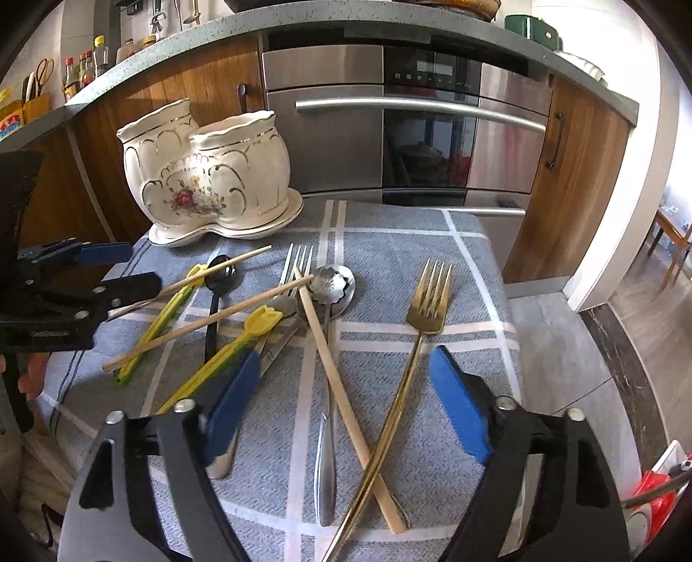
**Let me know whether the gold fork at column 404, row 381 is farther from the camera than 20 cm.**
No.

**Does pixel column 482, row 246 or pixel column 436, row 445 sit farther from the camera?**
Pixel column 482, row 246.

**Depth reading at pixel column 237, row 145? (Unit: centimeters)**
About 18.1 cm.

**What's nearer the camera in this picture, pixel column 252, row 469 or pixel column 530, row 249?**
Pixel column 252, row 469.

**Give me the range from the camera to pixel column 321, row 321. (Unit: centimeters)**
About 18.2 cm.

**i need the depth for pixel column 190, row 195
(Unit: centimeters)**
About 20.8 cm.

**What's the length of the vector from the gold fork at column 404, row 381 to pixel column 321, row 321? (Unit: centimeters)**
About 7.1 cm.

